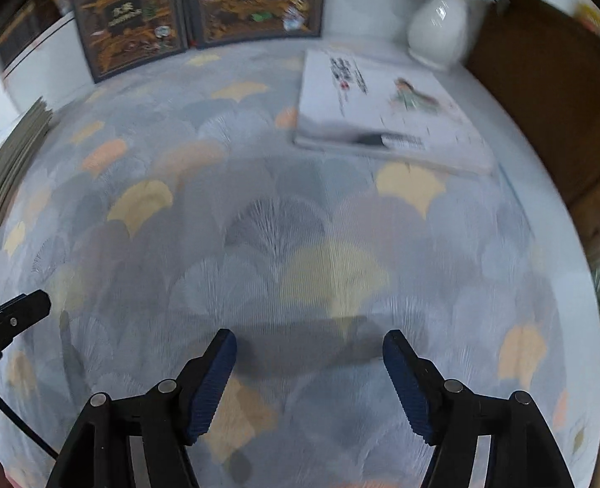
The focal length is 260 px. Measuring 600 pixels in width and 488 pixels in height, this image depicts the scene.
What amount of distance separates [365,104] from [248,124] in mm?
109

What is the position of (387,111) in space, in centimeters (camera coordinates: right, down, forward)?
(8.0, -12.6, 21.1)

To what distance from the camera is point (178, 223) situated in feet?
0.49

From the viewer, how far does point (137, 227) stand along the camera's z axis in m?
0.15

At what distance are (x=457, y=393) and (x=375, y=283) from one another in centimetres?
8.0

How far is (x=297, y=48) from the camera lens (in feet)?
0.98

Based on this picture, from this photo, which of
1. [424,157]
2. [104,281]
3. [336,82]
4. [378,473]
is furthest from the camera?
[336,82]

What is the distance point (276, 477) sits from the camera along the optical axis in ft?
0.29

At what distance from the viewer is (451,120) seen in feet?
0.74

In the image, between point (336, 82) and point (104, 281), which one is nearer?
point (104, 281)

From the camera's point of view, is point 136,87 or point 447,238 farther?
point 136,87

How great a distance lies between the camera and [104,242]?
0.14m

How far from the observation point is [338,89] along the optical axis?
0.22m

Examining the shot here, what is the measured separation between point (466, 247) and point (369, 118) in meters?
0.13

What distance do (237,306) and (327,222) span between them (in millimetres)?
71

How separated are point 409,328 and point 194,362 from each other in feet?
0.35

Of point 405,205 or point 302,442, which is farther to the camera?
point 405,205

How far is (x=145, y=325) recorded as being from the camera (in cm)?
12.2

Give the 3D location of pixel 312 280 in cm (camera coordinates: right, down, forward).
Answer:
(0.7, 1.9, 13.6)

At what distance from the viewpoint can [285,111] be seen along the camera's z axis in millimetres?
204

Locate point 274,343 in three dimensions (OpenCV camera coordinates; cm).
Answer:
(-1.3, 4.9, 12.1)

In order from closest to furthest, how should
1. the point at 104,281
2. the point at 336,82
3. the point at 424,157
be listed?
the point at 104,281, the point at 424,157, the point at 336,82

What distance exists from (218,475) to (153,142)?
0.24m
